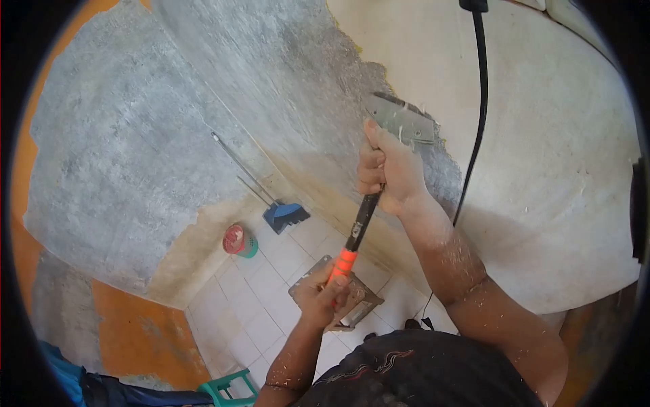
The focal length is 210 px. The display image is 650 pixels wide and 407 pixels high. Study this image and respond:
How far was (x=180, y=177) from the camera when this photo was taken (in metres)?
1.24

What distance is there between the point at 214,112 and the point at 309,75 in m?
1.22

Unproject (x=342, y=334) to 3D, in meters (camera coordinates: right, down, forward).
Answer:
(0.100, 0.879, 1.290)

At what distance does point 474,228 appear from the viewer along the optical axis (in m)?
0.29

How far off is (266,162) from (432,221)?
5.294 ft

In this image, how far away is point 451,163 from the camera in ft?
0.77

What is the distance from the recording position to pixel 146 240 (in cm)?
120.2

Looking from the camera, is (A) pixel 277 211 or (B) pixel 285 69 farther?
(A) pixel 277 211

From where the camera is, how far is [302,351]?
0.973ft

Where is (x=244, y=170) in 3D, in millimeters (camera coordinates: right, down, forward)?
(-688, -322, 1595)

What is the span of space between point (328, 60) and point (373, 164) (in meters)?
0.17

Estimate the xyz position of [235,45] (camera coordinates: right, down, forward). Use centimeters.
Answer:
(-22.9, -40.5, 35.4)

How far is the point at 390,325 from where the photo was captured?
1.20m

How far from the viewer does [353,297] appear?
89.2cm

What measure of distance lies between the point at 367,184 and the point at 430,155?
0.11 m

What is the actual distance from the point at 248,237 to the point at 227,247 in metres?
0.23

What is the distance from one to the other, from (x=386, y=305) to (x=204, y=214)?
1.59m

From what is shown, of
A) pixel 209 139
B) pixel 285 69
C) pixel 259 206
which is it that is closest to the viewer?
pixel 285 69

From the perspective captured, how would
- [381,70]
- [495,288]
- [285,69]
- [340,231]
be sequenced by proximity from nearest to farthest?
[381,70] → [495,288] → [285,69] → [340,231]

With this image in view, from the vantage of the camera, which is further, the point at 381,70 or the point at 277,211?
the point at 277,211

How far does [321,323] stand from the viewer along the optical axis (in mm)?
294

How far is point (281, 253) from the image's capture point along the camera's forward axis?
1.76 m

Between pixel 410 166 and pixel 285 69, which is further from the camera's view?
pixel 285 69
